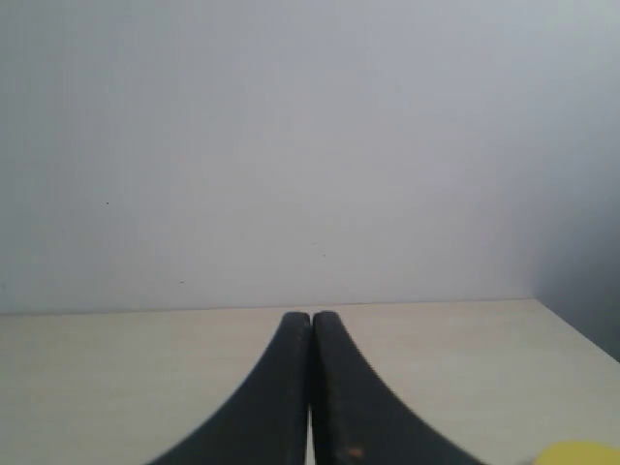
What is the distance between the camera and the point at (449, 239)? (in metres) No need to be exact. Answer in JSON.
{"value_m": 0.71}
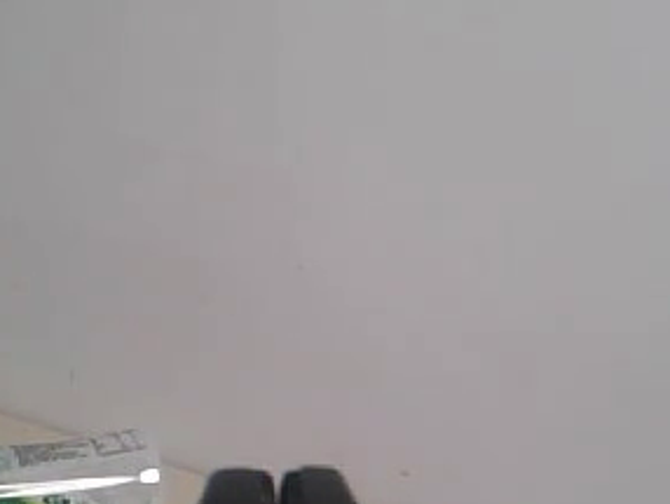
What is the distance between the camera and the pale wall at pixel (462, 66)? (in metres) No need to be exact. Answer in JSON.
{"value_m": 0.68}
